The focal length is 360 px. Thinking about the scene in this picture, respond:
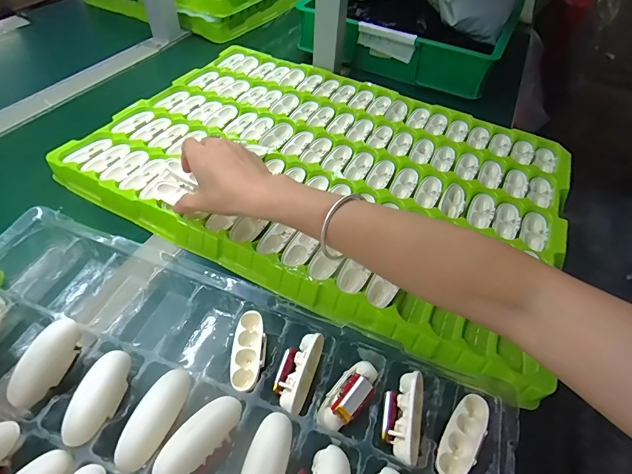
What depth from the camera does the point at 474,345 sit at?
33.2cm

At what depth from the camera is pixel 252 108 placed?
1.771 ft

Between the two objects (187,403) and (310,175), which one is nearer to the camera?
(187,403)

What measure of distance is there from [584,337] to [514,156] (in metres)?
0.386

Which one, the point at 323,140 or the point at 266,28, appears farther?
the point at 266,28

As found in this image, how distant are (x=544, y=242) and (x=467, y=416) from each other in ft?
0.761

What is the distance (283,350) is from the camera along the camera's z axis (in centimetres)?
30.1

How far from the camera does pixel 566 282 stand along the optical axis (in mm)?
232

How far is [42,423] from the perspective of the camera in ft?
0.816

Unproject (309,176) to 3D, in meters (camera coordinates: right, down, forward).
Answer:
(-0.008, -0.076, 0.453)

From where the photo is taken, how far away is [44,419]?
25.1 cm

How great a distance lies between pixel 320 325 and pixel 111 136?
382mm

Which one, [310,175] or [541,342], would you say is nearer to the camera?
[541,342]

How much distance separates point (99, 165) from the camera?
44.4 cm

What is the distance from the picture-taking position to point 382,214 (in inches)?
10.66

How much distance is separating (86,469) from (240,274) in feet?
0.624

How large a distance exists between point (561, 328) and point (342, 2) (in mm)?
529

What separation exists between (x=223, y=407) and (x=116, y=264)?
0.596 feet

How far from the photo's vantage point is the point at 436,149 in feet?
1.668

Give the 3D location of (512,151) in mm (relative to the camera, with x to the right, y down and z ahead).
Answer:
(287, -124, 529)

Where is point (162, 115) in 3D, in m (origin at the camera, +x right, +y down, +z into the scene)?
(-0.219, -0.174, 0.519)

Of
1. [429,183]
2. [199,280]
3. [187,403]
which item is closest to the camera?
[187,403]

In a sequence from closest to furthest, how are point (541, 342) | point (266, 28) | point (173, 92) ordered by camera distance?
point (541, 342) < point (173, 92) < point (266, 28)
